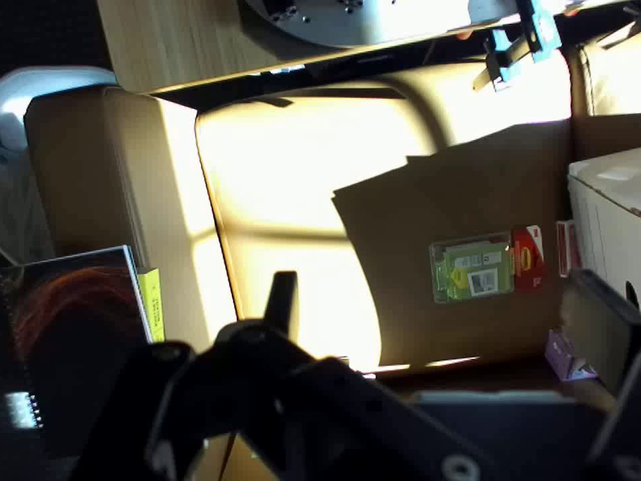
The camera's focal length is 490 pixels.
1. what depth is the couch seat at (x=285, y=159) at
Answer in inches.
29.4 inches
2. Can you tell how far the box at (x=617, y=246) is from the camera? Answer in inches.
22.3 inches
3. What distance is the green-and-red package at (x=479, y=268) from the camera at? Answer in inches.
28.8 inches
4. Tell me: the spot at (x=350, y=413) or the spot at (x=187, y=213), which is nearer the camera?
the spot at (x=350, y=413)
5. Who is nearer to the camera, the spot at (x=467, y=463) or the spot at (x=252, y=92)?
the spot at (x=467, y=463)
